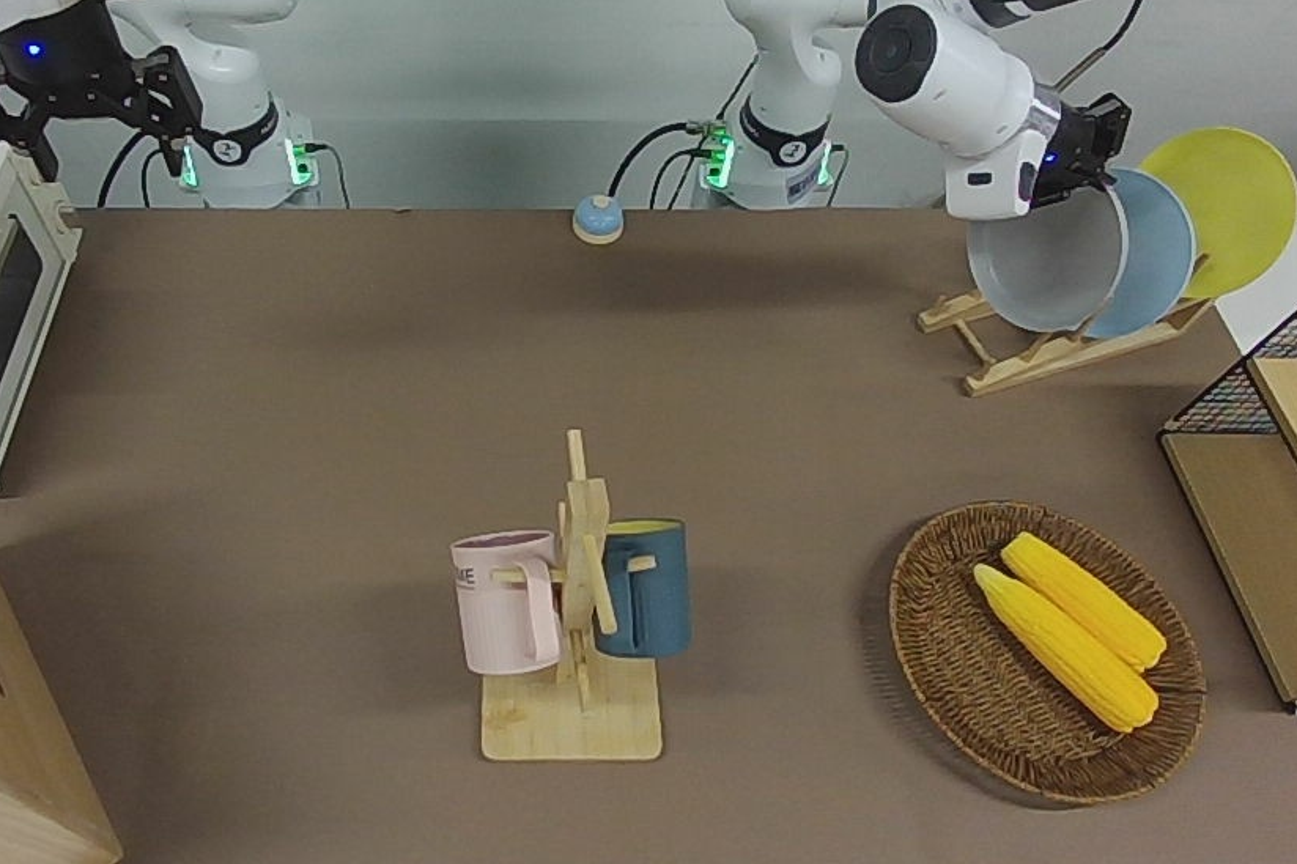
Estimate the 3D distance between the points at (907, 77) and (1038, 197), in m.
0.280
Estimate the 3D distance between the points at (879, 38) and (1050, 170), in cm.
23.2
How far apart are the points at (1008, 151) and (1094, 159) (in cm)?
15.3
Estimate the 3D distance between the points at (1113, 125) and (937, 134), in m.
0.218
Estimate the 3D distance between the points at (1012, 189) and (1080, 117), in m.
0.114
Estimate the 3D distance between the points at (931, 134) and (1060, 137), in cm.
13.8
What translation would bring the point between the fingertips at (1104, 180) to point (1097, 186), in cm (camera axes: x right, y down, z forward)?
-1.5, 0.9, -1.5
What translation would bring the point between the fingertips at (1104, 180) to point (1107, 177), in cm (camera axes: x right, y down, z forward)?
-1.0, 0.2, -2.2
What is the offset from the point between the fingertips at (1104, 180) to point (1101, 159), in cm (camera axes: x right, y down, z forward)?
-2.6, -1.1, -3.8
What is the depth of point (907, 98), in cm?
73.8
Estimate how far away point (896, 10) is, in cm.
73.5
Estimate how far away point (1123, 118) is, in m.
0.862
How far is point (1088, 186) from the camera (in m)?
0.934
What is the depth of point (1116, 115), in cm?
85.8
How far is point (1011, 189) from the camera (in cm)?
80.3
